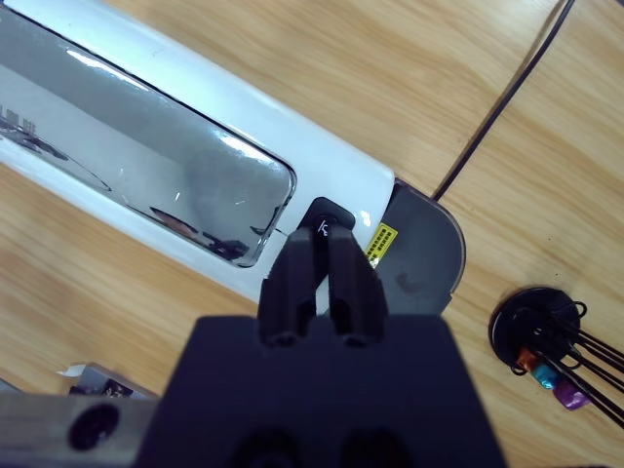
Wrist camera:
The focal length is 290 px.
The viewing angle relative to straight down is 8°.
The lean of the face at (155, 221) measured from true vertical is 69°.
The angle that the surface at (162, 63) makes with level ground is 40°.
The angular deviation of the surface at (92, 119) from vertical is 89°.
